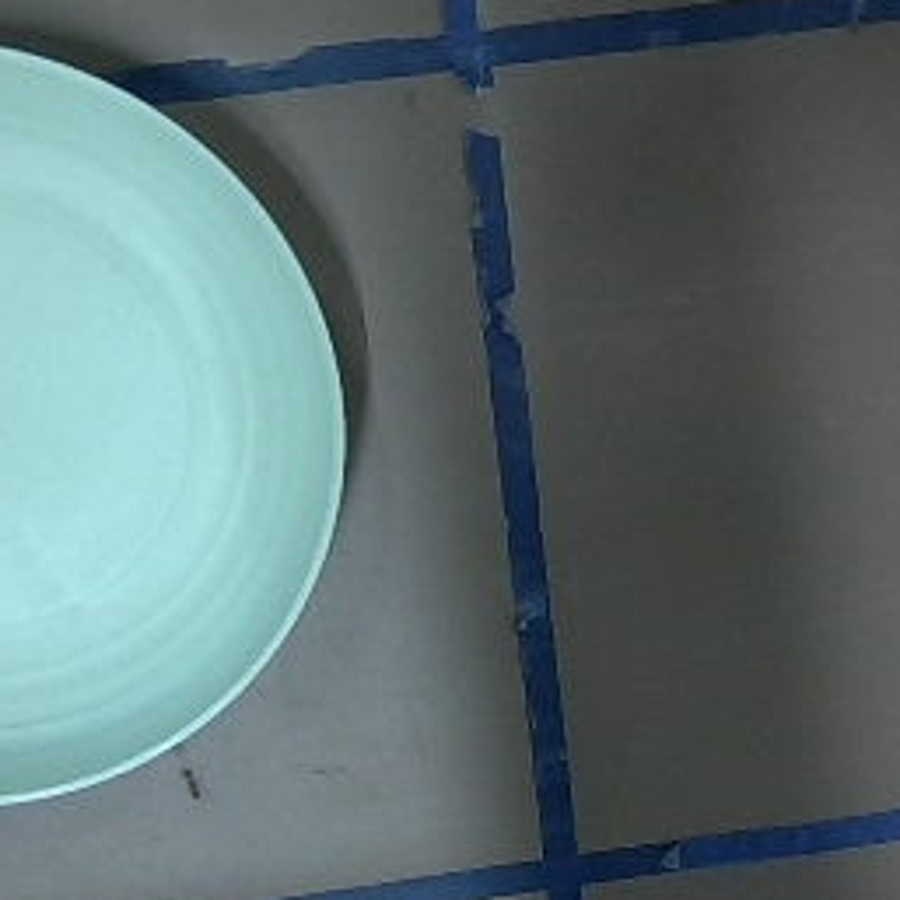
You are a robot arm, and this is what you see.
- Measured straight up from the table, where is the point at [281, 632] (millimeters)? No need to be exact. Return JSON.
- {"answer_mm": 20}
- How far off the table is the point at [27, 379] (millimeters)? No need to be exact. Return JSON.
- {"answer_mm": 0}
